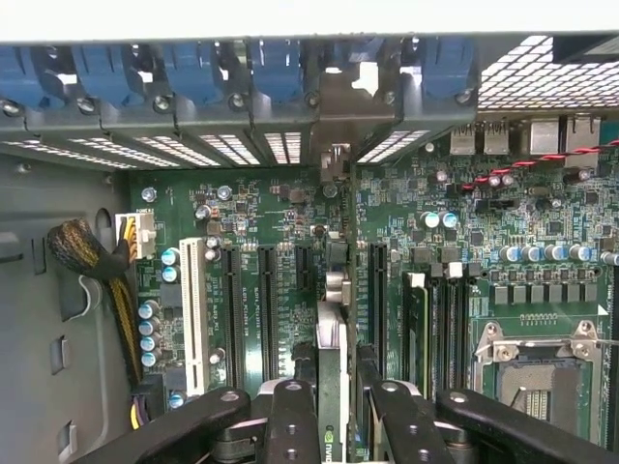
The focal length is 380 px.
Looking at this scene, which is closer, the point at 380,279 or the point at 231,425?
the point at 231,425

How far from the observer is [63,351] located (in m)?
0.159

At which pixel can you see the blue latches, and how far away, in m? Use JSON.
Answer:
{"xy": [194, 72], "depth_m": 0.088}

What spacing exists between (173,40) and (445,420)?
10.2 cm

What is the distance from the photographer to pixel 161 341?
215 mm

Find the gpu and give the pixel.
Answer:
(331, 338)

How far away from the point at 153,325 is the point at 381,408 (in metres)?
0.156

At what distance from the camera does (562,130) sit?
0.608 feet

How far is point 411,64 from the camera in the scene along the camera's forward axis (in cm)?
10.0

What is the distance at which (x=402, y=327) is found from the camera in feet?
0.716

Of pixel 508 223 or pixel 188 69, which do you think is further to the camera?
pixel 508 223

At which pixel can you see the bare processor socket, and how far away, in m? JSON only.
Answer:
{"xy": [537, 367], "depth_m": 0.220}

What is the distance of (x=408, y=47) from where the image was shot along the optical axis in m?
0.096

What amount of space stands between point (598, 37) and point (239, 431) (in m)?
0.115

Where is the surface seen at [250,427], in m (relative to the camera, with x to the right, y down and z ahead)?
(-0.015, 0.048, 0.094)

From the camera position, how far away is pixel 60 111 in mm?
100

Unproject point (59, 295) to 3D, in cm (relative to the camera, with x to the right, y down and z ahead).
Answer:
(-10.5, 2.5, 15.9)

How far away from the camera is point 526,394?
0.726ft

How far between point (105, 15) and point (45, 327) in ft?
0.443

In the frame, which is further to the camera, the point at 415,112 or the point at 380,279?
the point at 380,279
